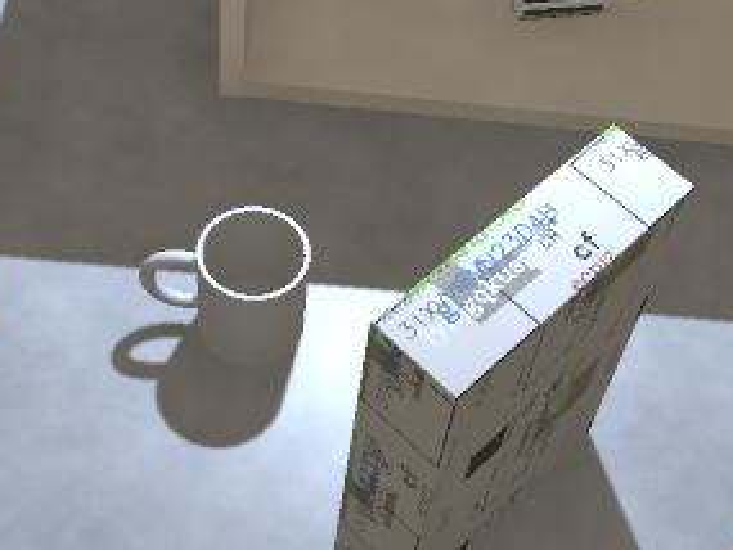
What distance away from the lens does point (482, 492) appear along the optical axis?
80.8 cm

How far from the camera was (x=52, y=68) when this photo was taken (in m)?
1.069

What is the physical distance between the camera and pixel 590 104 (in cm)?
107.0

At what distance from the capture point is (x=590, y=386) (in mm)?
844

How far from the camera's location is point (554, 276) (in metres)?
0.680

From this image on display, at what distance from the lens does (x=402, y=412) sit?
0.688 meters

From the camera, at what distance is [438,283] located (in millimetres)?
672

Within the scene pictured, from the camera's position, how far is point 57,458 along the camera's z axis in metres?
0.897

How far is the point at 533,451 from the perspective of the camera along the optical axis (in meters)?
0.842
